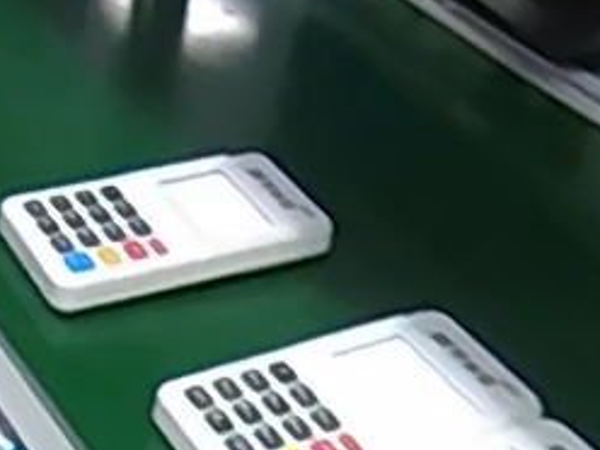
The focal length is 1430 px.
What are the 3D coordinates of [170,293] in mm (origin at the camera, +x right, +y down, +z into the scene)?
(-56, 30, 620)

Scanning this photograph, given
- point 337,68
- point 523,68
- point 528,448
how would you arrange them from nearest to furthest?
point 528,448 → point 523,68 → point 337,68

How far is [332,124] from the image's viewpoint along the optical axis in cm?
132.9

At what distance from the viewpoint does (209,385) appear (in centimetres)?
53.9

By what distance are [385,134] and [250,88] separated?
139mm

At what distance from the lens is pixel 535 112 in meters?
1.09

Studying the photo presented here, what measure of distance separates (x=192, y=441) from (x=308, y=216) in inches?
6.33

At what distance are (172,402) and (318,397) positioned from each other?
0.06 meters

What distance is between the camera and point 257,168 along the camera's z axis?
2.206 ft

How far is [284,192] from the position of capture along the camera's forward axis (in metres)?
0.67

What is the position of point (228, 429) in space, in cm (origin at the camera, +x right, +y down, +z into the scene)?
(-2.6, 7.4, 52.5)

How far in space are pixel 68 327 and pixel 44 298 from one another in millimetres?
17

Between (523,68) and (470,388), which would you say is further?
(523,68)

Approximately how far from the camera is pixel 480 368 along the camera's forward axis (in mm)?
581

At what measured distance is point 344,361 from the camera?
0.57 m

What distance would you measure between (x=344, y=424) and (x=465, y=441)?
4.5cm

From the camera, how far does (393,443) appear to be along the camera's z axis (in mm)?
537

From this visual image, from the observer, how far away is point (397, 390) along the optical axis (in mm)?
563

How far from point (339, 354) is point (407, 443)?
53 millimetres

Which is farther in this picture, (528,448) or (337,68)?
(337,68)

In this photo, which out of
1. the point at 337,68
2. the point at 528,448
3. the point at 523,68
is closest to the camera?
the point at 528,448

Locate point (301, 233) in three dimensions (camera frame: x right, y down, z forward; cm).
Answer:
(0.0, 0.4, 64.5)
